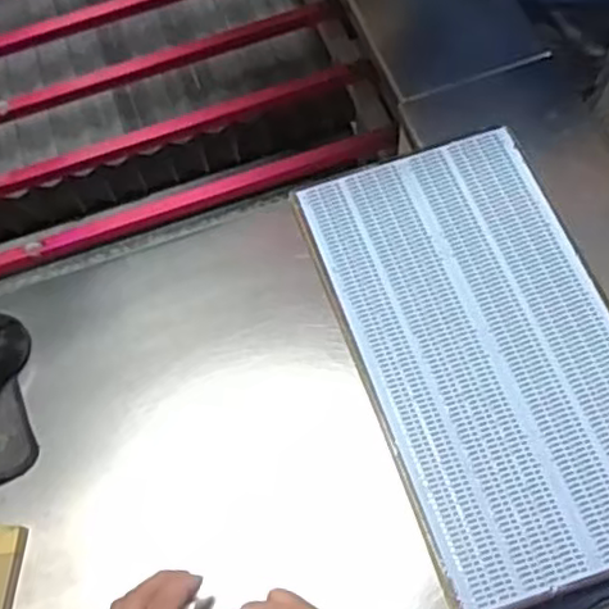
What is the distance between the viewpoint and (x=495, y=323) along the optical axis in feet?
1.990

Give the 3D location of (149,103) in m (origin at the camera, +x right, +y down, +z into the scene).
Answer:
(-0.210, -0.262, 1.136)

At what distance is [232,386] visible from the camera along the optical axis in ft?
2.004

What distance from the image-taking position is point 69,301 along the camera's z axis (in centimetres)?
66.8

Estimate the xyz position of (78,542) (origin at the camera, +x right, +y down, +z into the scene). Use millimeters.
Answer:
(-165, 176, 555)

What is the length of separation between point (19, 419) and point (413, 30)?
2.245ft

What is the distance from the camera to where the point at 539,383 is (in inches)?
22.75

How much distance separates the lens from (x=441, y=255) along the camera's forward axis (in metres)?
0.644

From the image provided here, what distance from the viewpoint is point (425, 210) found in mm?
667

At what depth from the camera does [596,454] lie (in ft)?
1.788

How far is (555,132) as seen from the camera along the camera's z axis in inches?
28.00

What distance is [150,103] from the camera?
1.137 metres

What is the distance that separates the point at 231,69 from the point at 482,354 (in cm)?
67.1

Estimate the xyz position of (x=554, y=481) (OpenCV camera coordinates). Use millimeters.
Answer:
(176, 126, 538)
